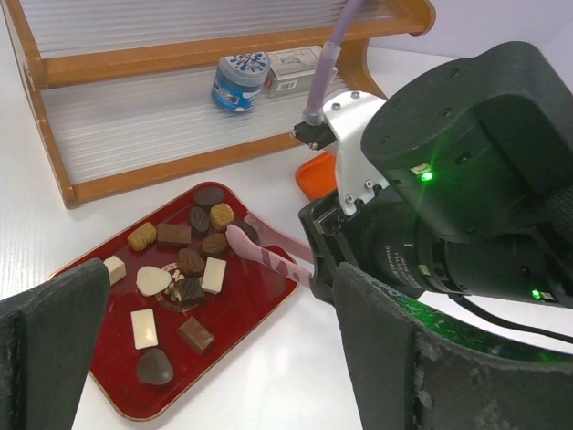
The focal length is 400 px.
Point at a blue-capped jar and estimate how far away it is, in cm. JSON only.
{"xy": [243, 68], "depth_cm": 48.7}
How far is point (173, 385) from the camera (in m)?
0.37
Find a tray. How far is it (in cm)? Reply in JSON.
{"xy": [232, 312], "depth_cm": 42.2}
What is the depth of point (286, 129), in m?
0.57
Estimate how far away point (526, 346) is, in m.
0.07
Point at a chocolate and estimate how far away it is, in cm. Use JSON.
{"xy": [197, 337], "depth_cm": 38.7}
